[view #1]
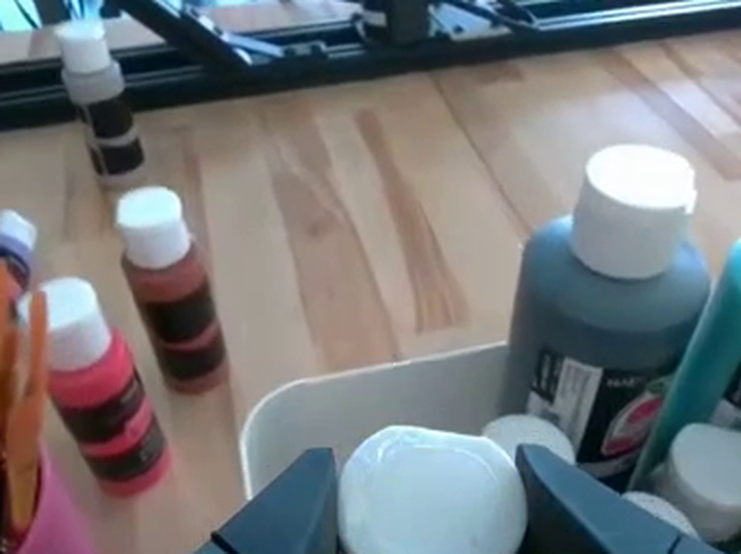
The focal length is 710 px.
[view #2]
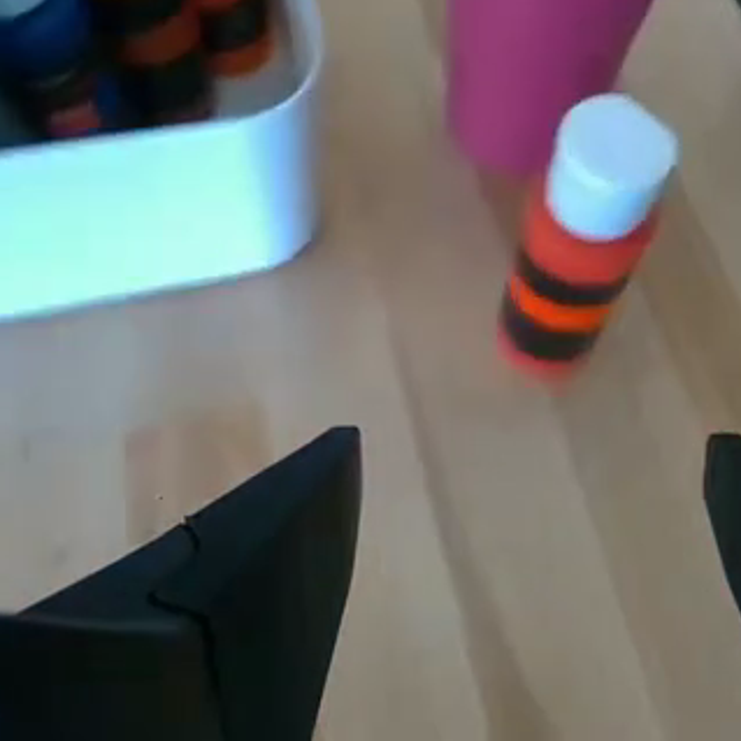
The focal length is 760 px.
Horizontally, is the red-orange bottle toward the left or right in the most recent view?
Right.

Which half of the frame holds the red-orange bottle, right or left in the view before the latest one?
Left.

